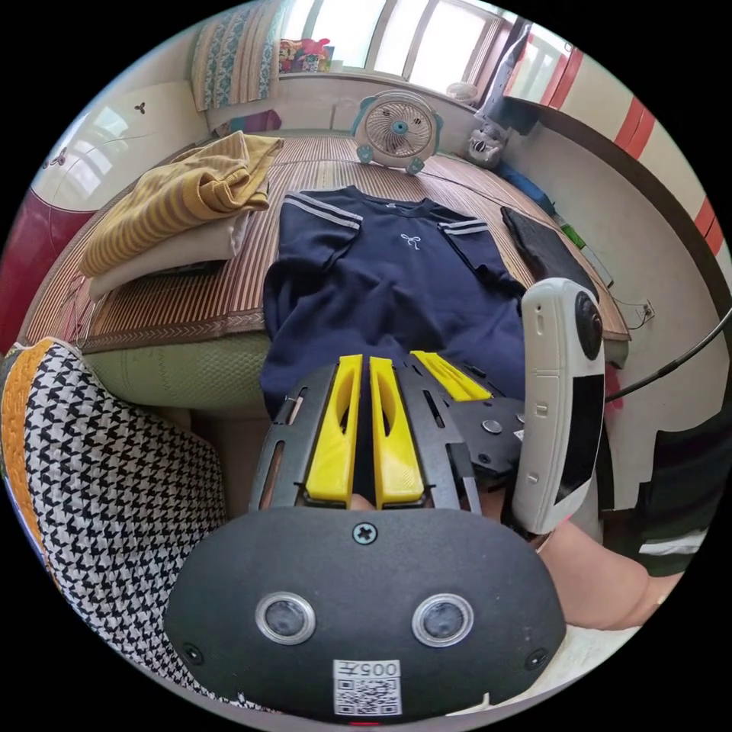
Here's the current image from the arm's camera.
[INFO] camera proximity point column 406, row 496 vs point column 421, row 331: Point column 406, row 496.
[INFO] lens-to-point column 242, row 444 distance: 630 mm.
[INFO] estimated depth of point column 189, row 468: 370 mm.
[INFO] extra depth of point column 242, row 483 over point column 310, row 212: 235 mm.
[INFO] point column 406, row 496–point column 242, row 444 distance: 751 mm.
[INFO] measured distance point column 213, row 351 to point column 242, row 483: 548 mm.
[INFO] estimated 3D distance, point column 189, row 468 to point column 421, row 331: 585 mm.
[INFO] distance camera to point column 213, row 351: 252 mm.
